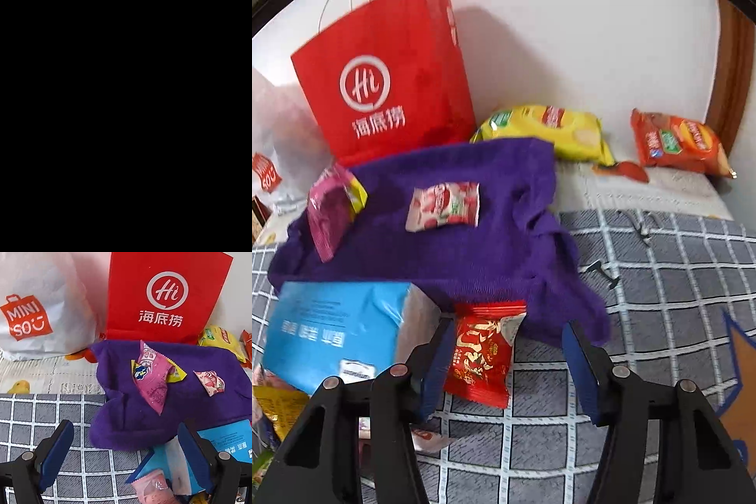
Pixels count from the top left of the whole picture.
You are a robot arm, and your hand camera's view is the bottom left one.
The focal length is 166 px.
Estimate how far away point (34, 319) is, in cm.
25.0
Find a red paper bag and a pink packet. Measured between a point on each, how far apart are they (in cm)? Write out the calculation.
Red paper bag: at (163, 286), depth ~ 27.2 cm
Pink packet: at (152, 378), depth ~ 25.5 cm
Gap across the image ~ 17.5 cm
Depth gap = 27.2 - 25.5 = 1.7 cm
Straight-line distance = sqrt(gap across the image**2 + depth gap**2) = sqrt(17.5**2 + 1.7**2) = 17.6 cm
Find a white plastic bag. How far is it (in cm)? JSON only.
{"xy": [21, 286], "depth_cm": 18.8}
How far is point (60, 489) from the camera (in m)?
0.179
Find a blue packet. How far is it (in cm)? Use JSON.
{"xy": [233, 442], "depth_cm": 19.6}
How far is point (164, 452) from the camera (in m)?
0.238
